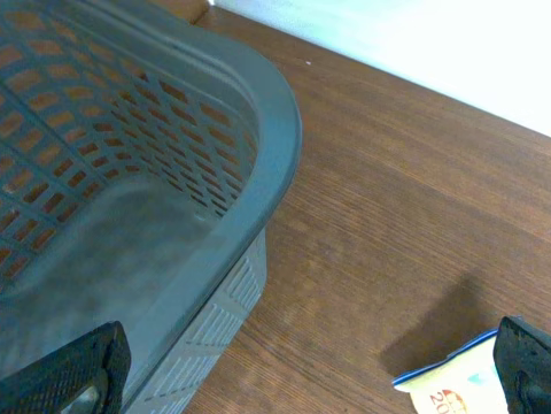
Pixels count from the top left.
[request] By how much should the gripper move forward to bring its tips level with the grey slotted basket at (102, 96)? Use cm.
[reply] Still 27.5 centimetres.
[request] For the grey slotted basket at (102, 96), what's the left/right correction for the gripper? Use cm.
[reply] I'd say 19.3 centimetres to the left.
